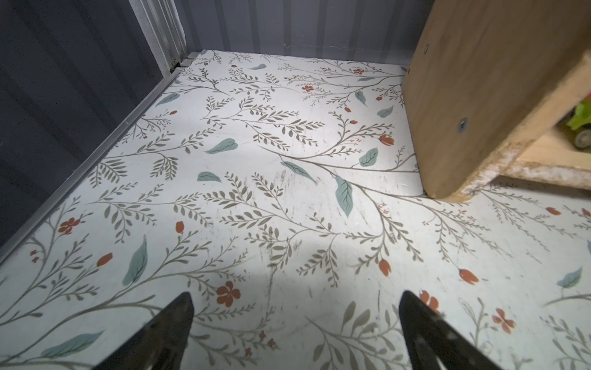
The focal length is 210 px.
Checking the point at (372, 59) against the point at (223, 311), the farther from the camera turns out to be the point at (372, 59).
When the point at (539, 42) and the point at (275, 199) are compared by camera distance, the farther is the point at (275, 199).
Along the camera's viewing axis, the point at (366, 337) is 12 centimetres out.
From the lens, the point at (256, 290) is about 14 centimetres away.
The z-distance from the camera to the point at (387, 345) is 12 centimetres.
